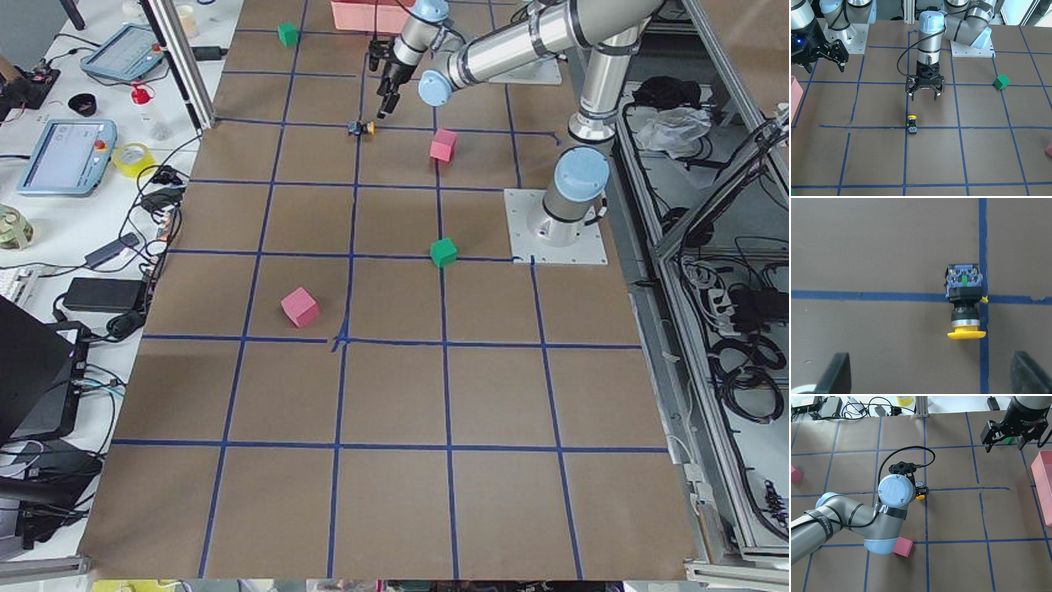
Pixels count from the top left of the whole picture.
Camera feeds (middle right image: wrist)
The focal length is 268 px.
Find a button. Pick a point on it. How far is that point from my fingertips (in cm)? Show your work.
Where the fingertips would meet: at (929, 362), depth ≈ 15.9 cm
Button: at (966, 301), depth ≈ 27.5 cm
Ahead = object depth − fingertip depth = 27.5 − 15.9 = 11.6 cm
Right of the fingertips ≈ 4.6 cm
Down from the fingertips ≈ -3.4 cm
Total distance = √(ahead² + right² + down²) = √(11.6² + 4.6² + (-3.4)²) = 12.9 cm
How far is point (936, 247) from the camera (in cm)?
31.1
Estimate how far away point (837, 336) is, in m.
0.290
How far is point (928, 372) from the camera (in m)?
0.287
